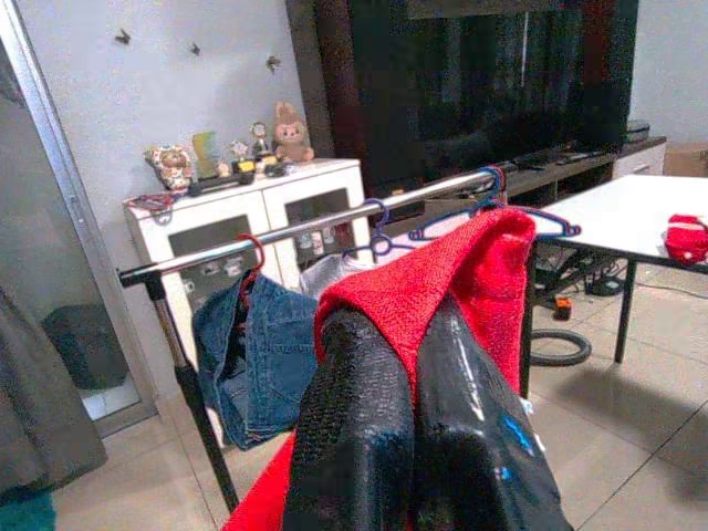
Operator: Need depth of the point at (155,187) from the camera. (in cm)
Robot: 152.4 centimeters
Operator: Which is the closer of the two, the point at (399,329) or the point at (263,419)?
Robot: the point at (399,329)
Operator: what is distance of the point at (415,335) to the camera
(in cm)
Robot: 7.0 centimeters
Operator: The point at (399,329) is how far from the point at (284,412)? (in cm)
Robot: 70.0 centimeters
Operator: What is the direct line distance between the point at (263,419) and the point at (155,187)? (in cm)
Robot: 109.9 centimeters
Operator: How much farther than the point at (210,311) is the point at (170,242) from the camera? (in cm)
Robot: 45.3 centimeters
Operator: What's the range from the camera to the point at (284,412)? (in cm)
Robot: 72.4 centimeters
